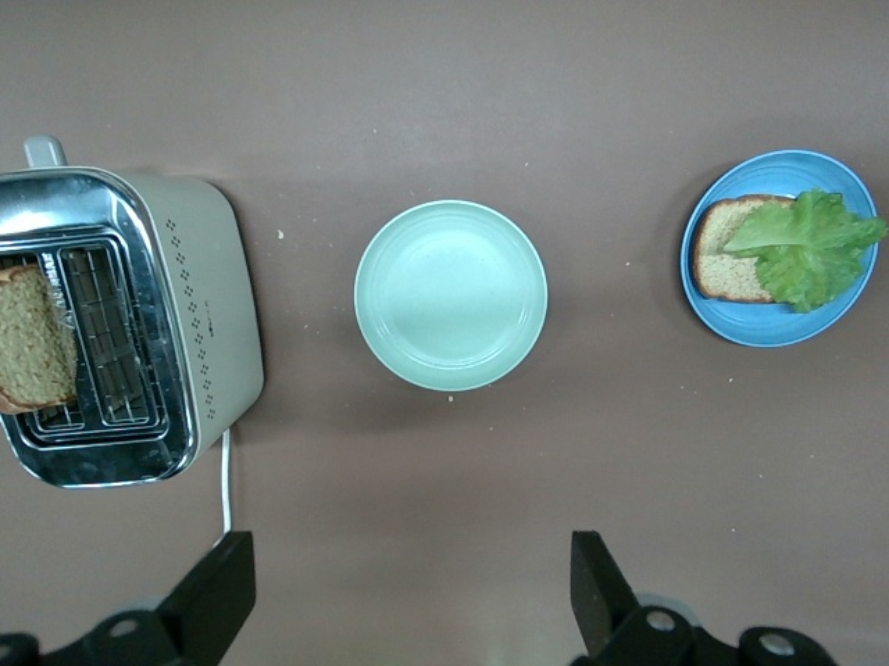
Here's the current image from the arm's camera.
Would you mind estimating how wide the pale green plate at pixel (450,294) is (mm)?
201mm
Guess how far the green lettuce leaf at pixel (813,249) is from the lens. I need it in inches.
21.0in
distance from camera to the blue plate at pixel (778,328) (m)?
0.571m
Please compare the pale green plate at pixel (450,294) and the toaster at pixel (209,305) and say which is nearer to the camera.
the toaster
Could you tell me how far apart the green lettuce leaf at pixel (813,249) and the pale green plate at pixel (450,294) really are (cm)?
36.7cm
